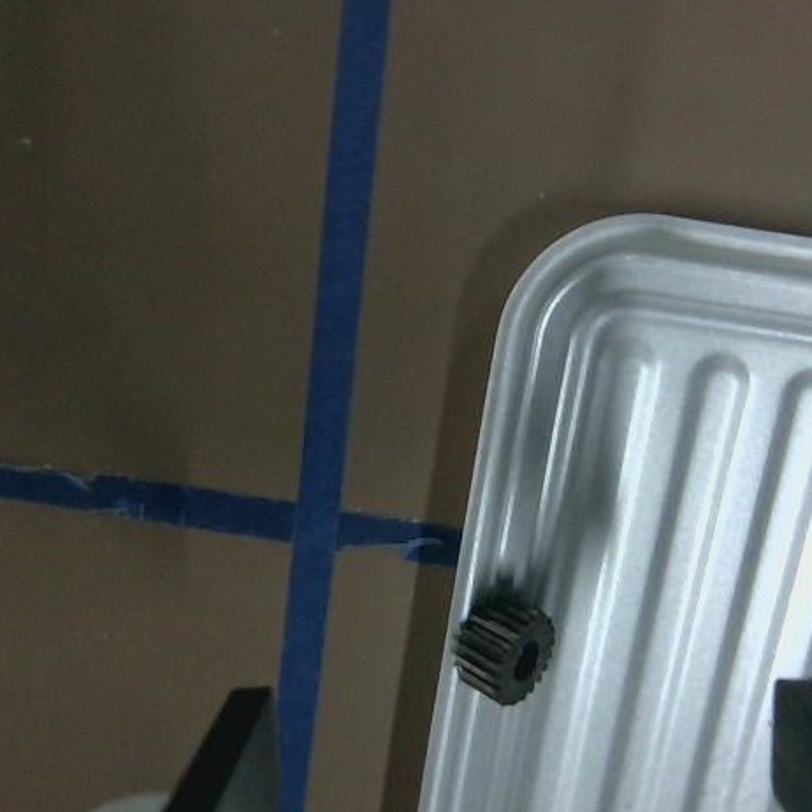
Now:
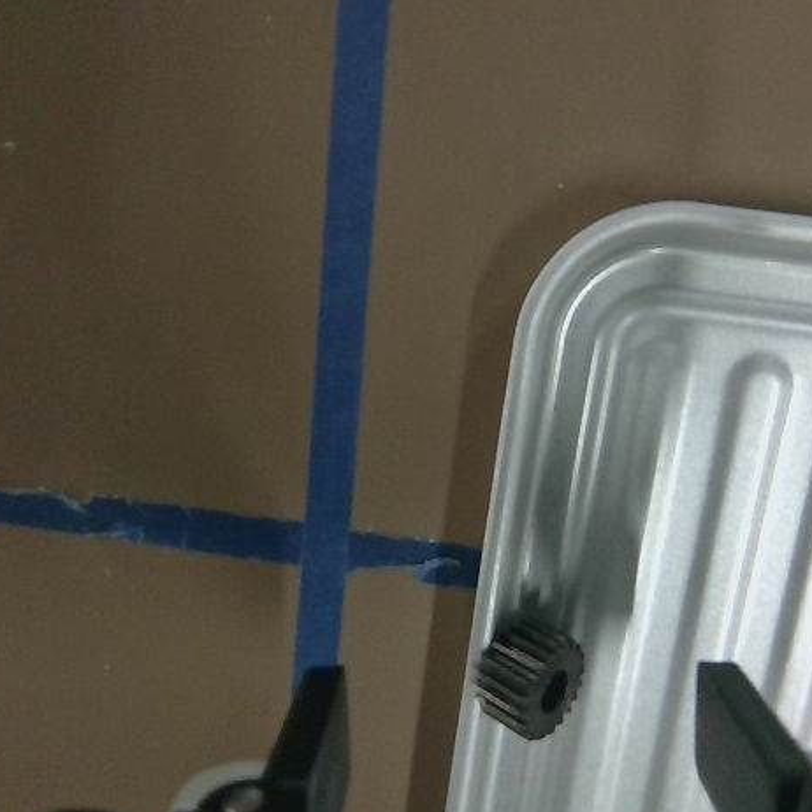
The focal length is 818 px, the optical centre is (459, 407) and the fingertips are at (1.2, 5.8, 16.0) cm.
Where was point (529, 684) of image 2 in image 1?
[504, 653]
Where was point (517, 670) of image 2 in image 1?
[493, 640]
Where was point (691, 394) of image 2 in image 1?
[657, 390]
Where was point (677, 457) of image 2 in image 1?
[643, 448]
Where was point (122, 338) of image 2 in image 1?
[127, 327]
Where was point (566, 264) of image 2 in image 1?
[546, 268]
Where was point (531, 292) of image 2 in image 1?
[513, 293]
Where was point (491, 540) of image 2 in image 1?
[471, 521]
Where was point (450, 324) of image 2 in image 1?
[438, 320]
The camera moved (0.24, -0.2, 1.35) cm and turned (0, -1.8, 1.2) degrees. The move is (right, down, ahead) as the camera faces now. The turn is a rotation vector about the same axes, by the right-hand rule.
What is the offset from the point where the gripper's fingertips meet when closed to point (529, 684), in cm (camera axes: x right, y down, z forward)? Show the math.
Same point in image 1: (504, 653)
Lens distortion: small
Corrected for the turn = (504, 653) rotated by (0, 1.8, -1.2) degrees = (535, 652)
Parallax in y = 652 − 684 = -32 px
Pixels from centre = 652 − 407 = 245 px
Depth = (focal length × move down − pixels from centre × move ahead) ÷ parallax = (818 × (-0.2) − 245 × 1.35) ÷ (-32) = (-163.6 − 330.75) ÷ (-32) = -494.35 ÷ (-32) = 15.4 cm
Right of the camera = (x − centre x) × depth ÷ focal length = (529 − 459) × 15.4 ÷ 818 = 1.3 cm
Down from the camera = (y − centre y) × depth ÷ focal length = (684 − 407) × 15.4 ÷ 818 = 5.2 cm
From the fingertips = (right, down, depth) − fingertips = (1.3, 5.2, 15.4) − (1.2, 5.8, 16.0) = (0.1, -0.6, -0.6) cm
If I closed now, would that point be between the fingertips? yes
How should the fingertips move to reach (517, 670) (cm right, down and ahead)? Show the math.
Same point in image 1: (493, 640)
Lens distortion: small
Corrected for the turn = (493, 640) rotated by (0, 1.8, -1.2) degrees = (524, 639)
Parallax in y = 639 − 670 = -31 px
Pixels from centre = 639 − 407 = 232 px
Depth = (focal length × move down − pixels from centre × move ahead) ÷ parallax = (818 × (-0.2) − 232 × 1.35) ÷ (-31) = (-163.6 − 313.2) ÷ (-31) = -476.8 ÷ (-31) = 15.4 cm
Right of the camera = (x − centre x) × depth ÷ focal length = (517 − 459) × 15.4 ÷ 818 = 1.1 cm
Down from the camera = (y − centre y) × depth ÷ focal length = (670 − 407) × 15.4 ÷ 818 = 5.0 cm
From the fingertips = (right, down, depth) − fingertips = (1.1, 5.0, 15.4) − (1.2, 5.8, 16.0) = (-0.1, -0.8, -0.6) cm
If I closed now, would that point be between the fingertips? yes
